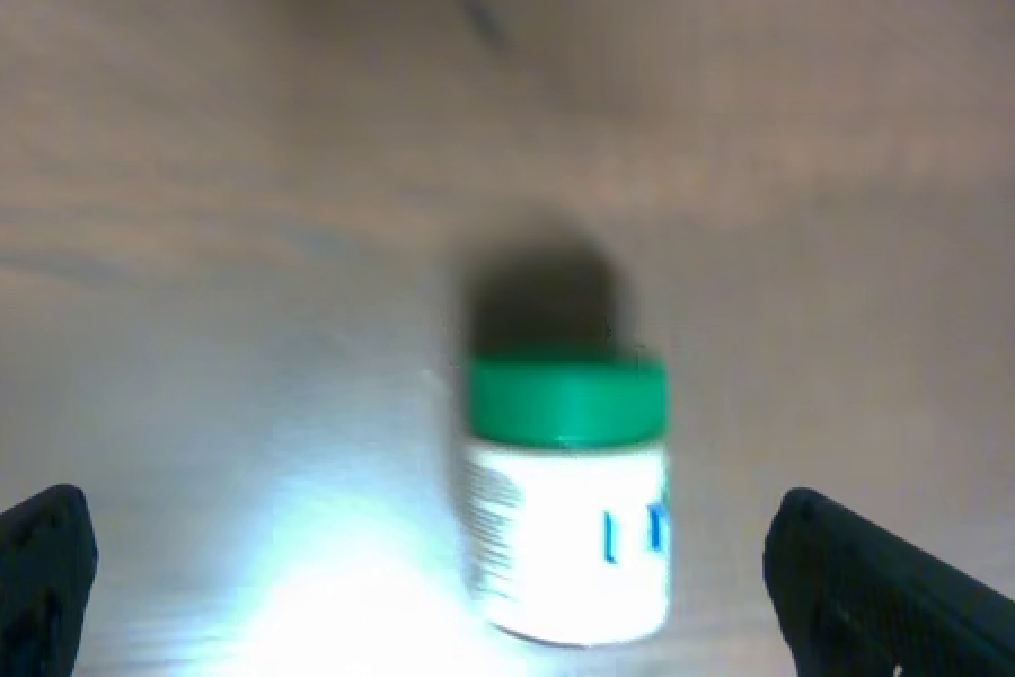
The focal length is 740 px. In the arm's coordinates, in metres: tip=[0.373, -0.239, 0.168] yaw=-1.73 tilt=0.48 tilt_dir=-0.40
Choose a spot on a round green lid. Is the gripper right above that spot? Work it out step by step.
Round green lid: at (565, 398)
Where the gripper would land: (361, 368)
Error right in the image ~ 0.055 m
Error up in the image ~ -0.001 m
Image right, in the arm's axes = (cos(yaw), sin(yaw)) = (cos(-1.73), sin(-1.73)) = (-0.159, -0.987)
Image up, in the arm's axes = (-sin(yaw), cos(yaw)) = (0.987, -0.159)
Move = error right * image right + error up * image up = 0.055 * (-0.159, -0.987) + (-0.001) * (0.987, -0.159) = (-0.010, -0.054) m
Goal = tip + move = (0.373, -0.239) + (-0.010, -0.054) = (0.363, -0.293) m
Length of the move = sqrt((-0.010)**2 + (-0.054)**2) = 0.055 m
Lined up (within 0.02 m)? 0.055 >= 0.02, so no
